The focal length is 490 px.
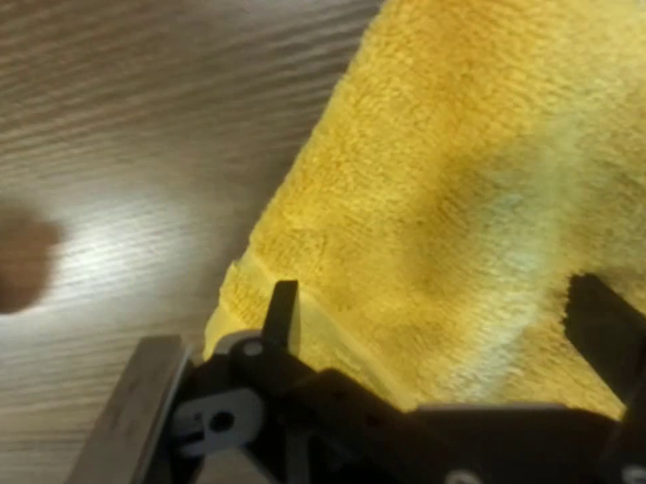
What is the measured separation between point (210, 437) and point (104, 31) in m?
0.14

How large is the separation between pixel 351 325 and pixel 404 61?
0.293 ft

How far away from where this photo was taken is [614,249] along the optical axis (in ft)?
0.48

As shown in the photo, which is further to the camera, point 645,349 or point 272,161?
point 272,161

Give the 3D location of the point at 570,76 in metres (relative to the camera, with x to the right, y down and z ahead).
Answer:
(0.070, -0.047, 0.136)

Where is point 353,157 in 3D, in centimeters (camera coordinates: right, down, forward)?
(1.0, -2.7, 15.8)

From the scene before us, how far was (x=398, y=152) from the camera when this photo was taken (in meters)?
0.15

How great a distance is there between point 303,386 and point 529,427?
0.138ft

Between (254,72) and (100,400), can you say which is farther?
(100,400)

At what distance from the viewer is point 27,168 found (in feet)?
0.69

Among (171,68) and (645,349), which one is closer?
(645,349)

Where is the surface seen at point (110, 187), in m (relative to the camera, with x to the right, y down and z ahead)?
(-0.084, -0.022, 0.201)

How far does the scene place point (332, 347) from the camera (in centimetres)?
17.3

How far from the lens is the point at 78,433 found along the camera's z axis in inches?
10.32

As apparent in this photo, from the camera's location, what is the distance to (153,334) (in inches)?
8.75

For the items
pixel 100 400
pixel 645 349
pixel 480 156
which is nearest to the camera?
pixel 645 349

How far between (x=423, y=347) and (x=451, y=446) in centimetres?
9.7

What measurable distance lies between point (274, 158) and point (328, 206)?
0.093 ft

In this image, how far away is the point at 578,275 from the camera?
0.15 metres

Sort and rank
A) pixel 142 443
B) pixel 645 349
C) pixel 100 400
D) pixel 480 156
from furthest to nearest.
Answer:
1. pixel 100 400
2. pixel 480 156
3. pixel 645 349
4. pixel 142 443

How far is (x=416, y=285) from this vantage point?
0.548 ft

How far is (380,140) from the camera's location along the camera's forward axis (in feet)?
0.51

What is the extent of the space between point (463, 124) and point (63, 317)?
197 mm
